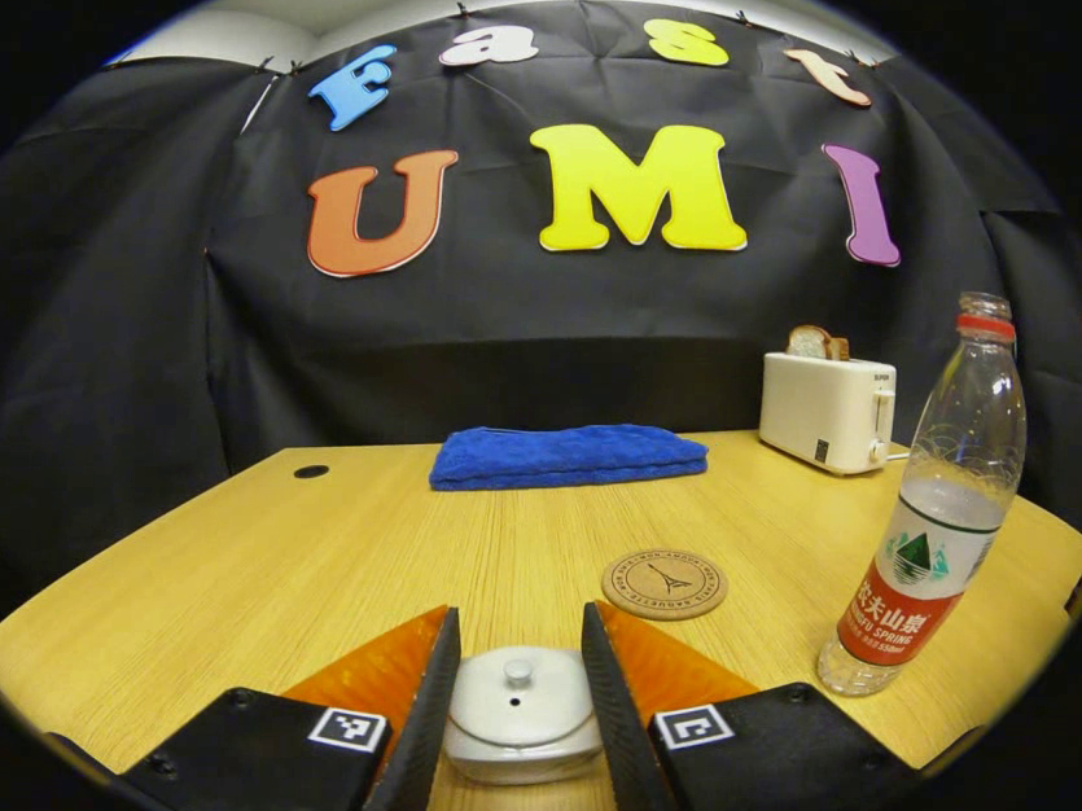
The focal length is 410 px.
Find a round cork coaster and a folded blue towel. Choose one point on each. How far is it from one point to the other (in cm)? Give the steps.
Round cork coaster: pixel (665, 583), depth ≈ 25.4 cm
Folded blue towel: pixel (566, 455), depth ≈ 47.0 cm
Gap across the image ≈ 10.2 cm
Depth gap = 47.0 - 25.4 = 21.6 cm
Total distance = √(gap across the image² + depth gap²) = √(10.2² + 21.6²) = 23.9 cm
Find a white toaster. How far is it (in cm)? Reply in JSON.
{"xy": [827, 410], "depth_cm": 39.0}
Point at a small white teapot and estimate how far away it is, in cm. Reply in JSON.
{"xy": [524, 718], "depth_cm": 7.9}
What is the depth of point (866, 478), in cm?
37.8
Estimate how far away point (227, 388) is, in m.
0.67
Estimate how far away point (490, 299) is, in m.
0.59
